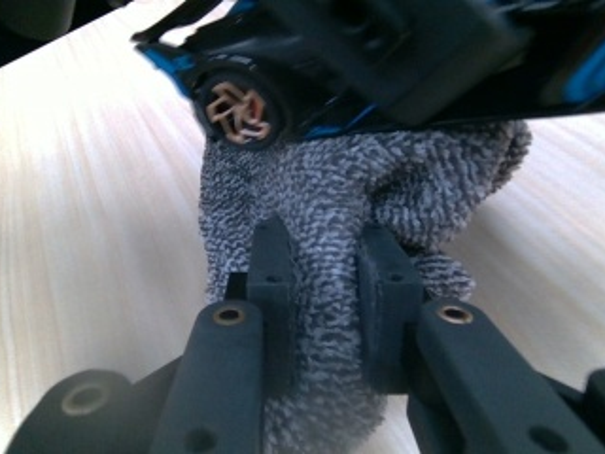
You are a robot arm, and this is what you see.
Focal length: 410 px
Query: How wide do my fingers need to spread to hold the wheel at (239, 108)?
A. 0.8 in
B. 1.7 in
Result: A
